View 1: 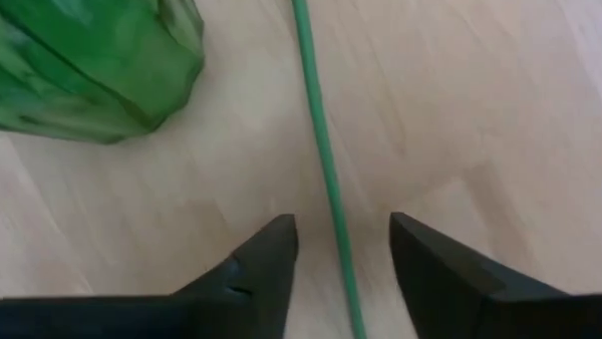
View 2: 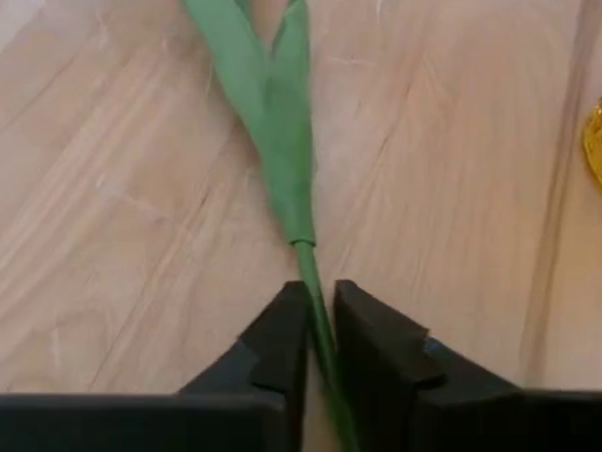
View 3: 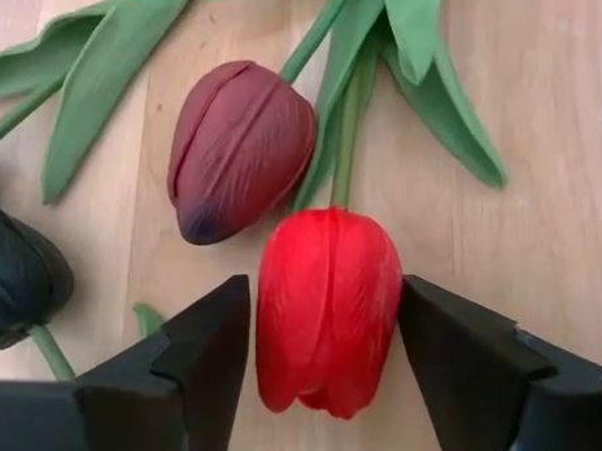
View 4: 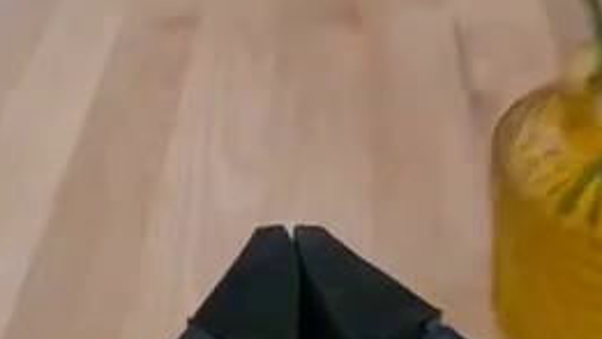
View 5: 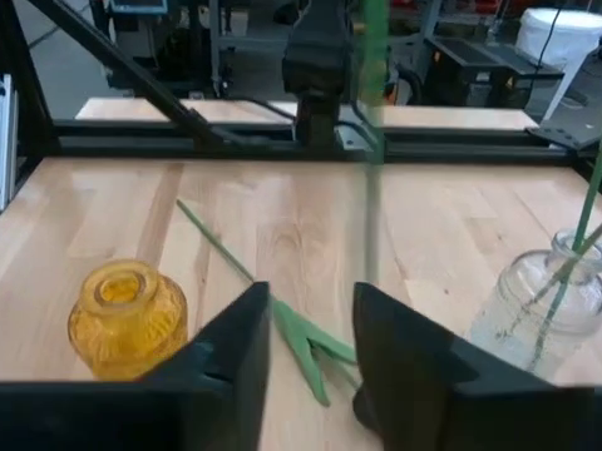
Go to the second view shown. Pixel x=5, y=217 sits 4.9 inches from the camera.
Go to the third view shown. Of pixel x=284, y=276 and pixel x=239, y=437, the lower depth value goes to pixel x=284, y=276.
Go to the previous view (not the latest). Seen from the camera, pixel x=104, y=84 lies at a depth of 15.7 inches.
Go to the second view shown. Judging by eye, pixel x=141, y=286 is 4.7 inches from the camera.
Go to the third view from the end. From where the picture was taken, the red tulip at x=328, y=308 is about 3.5 inches away.
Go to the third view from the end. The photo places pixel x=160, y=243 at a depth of 5.1 inches.
